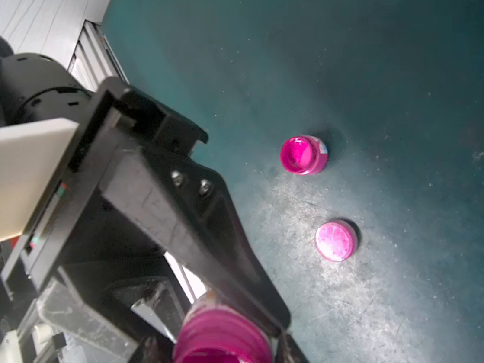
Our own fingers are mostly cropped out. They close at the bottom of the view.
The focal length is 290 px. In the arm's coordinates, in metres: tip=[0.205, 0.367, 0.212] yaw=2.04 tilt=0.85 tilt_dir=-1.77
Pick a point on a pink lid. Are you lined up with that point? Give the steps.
Pink lid: pixel (336, 240)
Spot straight below the gripper: (211, 352)
Offset right in the picture: about -0.025 m (measured parallel to the ground, though from here the point appears right of the landing spot)
Offset up in the picture: about 0.012 m
Picture right, in the arm's axes = (cos(yaw), sin(yaw)) = (cos(2.04), sin(2.04)) = (-0.452, 0.892)
Picture up, in the arm's axes = (-sin(yaw), cos(yaw)) = (-0.892, -0.452)
Move = offset right * picture right + offset up * picture up = -0.025 * (-0.452, 0.892) + 0.012 * (-0.892, -0.452) = (0.001, -0.028) m
New position = tip + move = (0.205, 0.367) + (0.001, -0.028) = (0.206, 0.339) m
Length of the move = sqrt(0.001^2 + (-0.028)^2) = 0.028 m
Lined up (within 0.02 m)? 0.028 >= 0.02, so no
